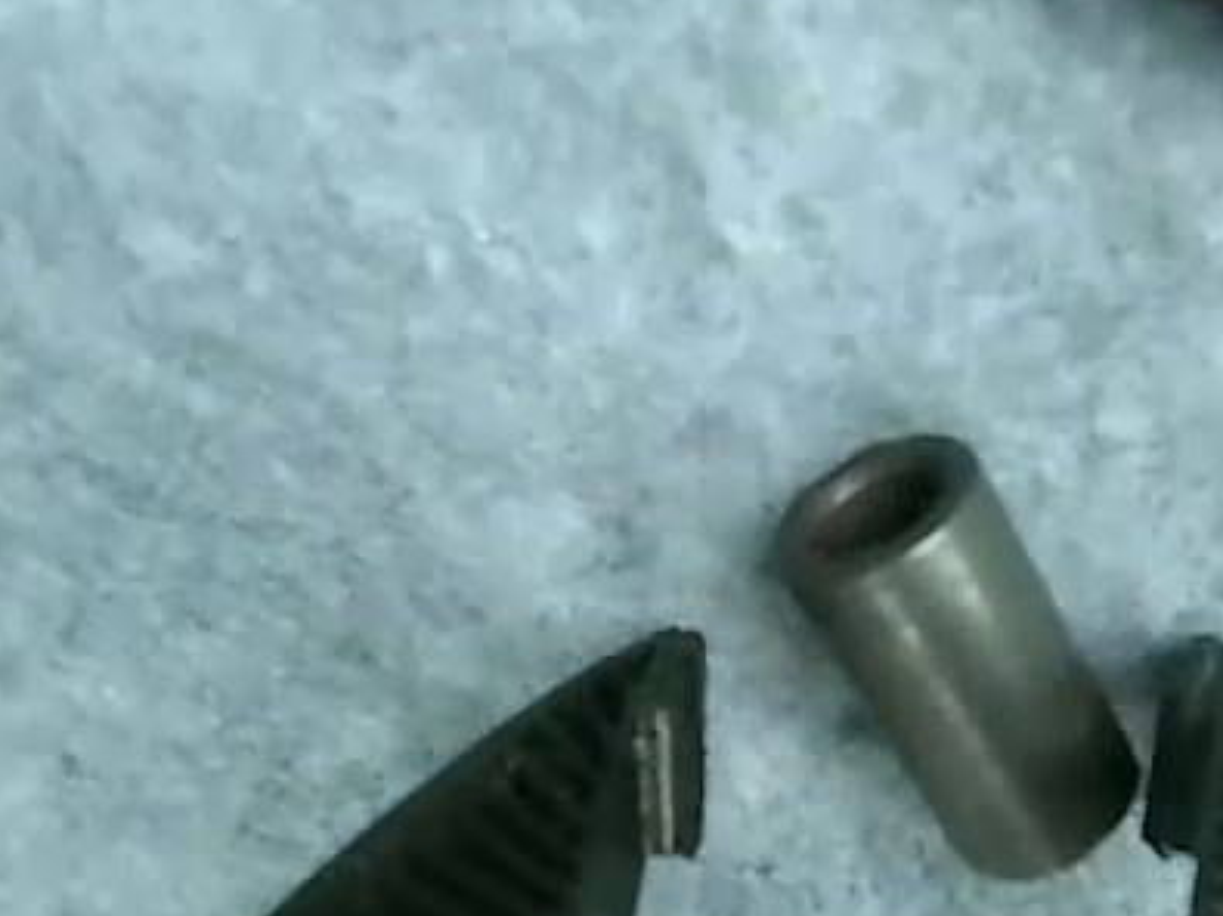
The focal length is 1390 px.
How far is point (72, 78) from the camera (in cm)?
10.1
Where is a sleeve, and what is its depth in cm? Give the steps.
Position in the image: (967, 654)
Edges: (843, 461), (1087, 852)
Span in pixels = sqrt((1087 - 843)^2 + (852 - 461)^2) = 461 px
Physical span ≈ 3.8 cm
Depth = focal length * physical span / span in pixels = 1390 * 3.8 / 461 = 11.5 cm
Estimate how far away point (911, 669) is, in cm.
10.9
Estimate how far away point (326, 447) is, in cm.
11.5
